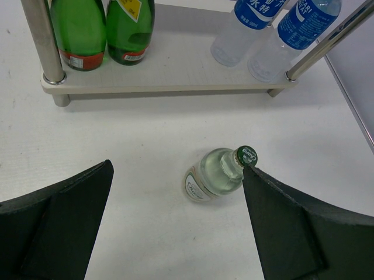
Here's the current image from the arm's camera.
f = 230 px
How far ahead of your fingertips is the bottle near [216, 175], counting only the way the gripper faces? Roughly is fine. 7 cm
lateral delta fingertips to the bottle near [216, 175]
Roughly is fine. 4 cm right
